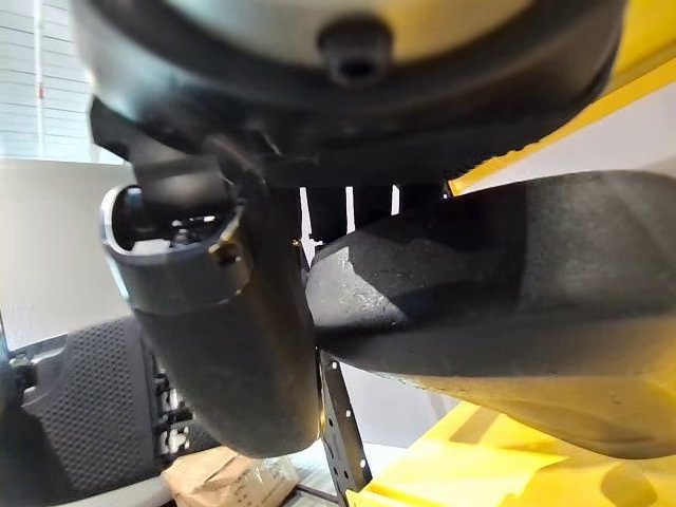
I'm trying to figure out if the point at 273,176 or the point at 248,446 is closer to the camera. Which?
point at 273,176

i need the depth for the point at 338,326
I need it in centimeters. Number only.
8.1

How far is the point at 273,176 to the point at 431,305? I need it in centimeters. Number only.
4.1

Which sits in front relative to the camera, the point at 382,317 or the point at 52,462?
point at 382,317

What is the distance between the camera and the point at 276,237? I need it in centimeters. Number only.
6.5

Tell me how far into the scene the point at 431,305 sits, measured from the camera. I need it in centimeters. Number only.
6.6

